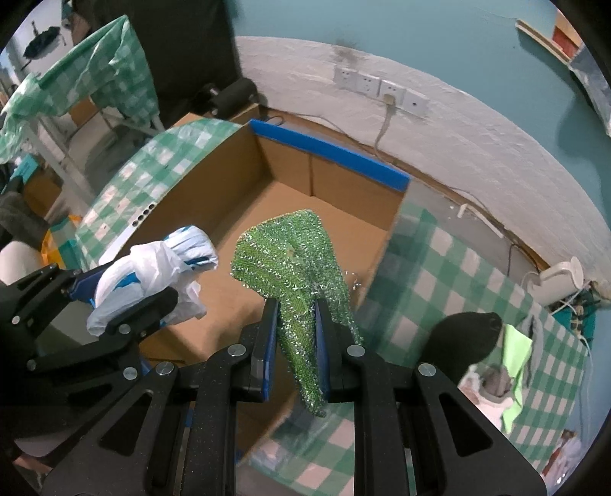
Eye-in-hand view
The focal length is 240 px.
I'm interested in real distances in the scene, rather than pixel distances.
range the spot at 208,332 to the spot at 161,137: 43.3 cm
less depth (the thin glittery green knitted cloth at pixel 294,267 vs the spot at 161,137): The thin glittery green knitted cloth at pixel 294,267
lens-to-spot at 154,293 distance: 12.2 cm
